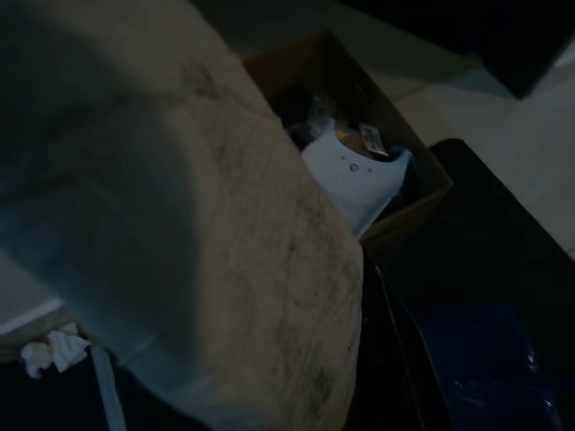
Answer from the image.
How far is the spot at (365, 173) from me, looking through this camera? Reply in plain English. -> The distance from the camera to the spot at (365, 173) is 51.3 centimetres.
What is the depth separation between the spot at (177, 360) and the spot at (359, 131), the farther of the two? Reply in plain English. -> The spot at (359, 131) is more remote from the camera than the spot at (177, 360) by 48.6 centimetres.
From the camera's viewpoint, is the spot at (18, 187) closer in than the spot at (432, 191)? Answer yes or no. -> yes
